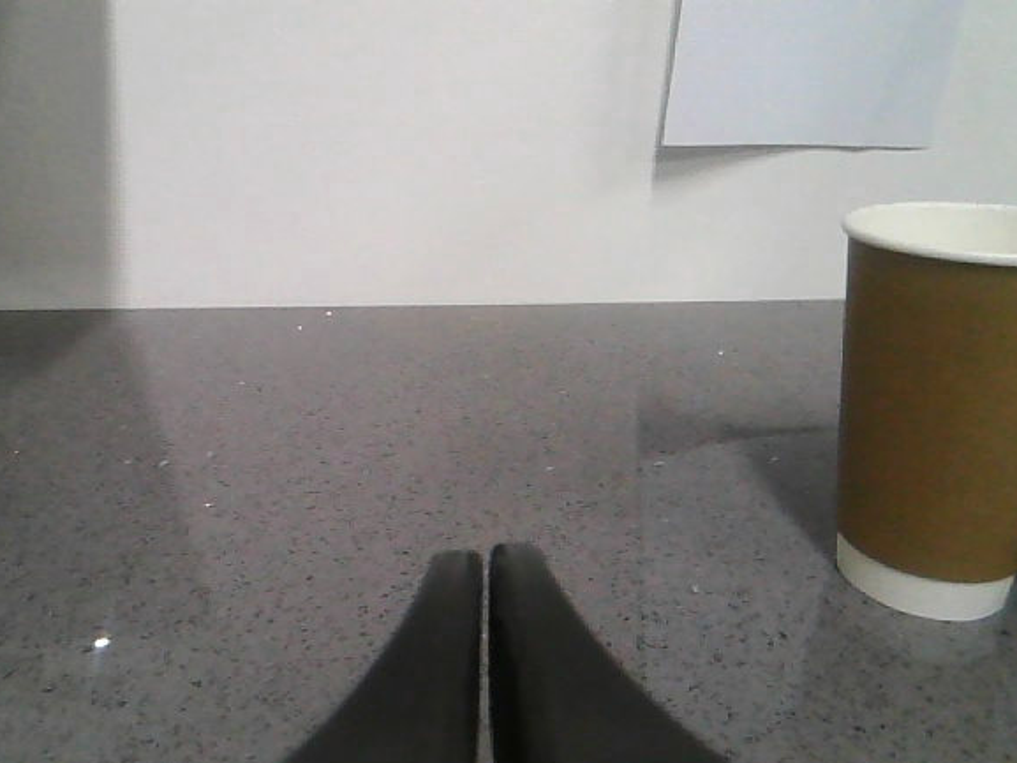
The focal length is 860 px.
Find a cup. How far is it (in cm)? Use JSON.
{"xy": [950, 409], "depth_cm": 26.7}
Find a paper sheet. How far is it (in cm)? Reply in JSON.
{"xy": [771, 71], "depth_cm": 59.7}
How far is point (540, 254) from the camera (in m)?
0.653
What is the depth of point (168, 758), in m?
0.230
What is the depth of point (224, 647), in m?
0.272
